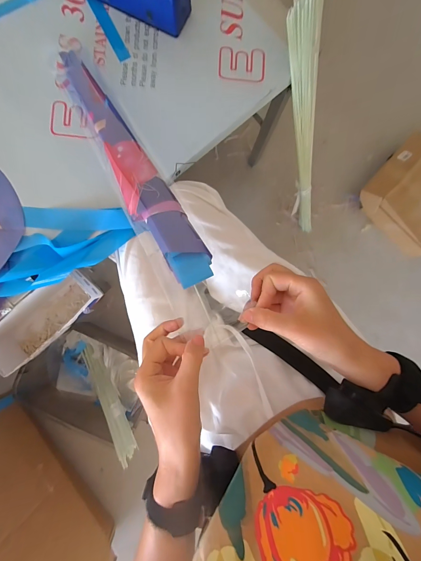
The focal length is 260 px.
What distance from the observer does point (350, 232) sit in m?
1.02

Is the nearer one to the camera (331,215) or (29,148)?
(29,148)

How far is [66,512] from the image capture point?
0.74 meters

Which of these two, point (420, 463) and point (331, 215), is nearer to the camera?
point (420, 463)

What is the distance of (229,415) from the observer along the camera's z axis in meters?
0.32

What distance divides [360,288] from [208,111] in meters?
0.86

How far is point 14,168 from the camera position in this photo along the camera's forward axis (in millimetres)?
496

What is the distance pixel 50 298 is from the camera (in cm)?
58.2

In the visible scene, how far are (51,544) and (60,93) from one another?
1.05 metres

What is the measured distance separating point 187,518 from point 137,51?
0.75m

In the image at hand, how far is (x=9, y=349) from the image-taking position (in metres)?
0.55

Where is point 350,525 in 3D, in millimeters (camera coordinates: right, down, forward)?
(102, 178, 191)

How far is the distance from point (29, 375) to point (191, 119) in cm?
81.0

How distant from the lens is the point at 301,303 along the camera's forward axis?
0.26 m

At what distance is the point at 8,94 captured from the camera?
0.50m

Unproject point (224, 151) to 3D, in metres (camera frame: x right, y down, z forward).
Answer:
(0.057, -0.510, 1.034)

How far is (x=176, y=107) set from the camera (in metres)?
0.53

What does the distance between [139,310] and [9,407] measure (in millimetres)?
680

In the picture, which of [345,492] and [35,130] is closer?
[345,492]

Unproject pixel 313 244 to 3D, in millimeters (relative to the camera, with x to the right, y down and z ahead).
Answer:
(394, -137, 1006)

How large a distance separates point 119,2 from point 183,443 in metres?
0.74

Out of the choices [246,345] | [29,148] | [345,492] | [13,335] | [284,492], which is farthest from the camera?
[13,335]

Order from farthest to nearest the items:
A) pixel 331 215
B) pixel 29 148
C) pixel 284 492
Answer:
pixel 331 215 > pixel 29 148 > pixel 284 492
